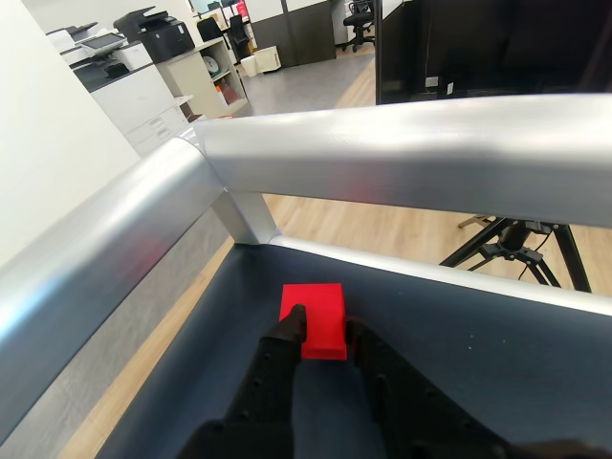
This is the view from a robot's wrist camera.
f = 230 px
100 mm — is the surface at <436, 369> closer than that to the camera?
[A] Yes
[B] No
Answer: B
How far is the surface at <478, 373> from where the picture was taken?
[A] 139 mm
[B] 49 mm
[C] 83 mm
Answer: A
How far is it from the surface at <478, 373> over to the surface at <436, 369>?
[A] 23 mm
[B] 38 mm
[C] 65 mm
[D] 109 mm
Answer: A
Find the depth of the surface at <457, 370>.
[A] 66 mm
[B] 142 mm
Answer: B
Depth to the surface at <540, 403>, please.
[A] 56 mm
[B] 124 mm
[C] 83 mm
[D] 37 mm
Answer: B
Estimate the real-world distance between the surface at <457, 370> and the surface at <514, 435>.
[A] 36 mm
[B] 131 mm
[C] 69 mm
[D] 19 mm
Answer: A
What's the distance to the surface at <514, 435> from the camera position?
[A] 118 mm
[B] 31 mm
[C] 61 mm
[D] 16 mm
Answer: A
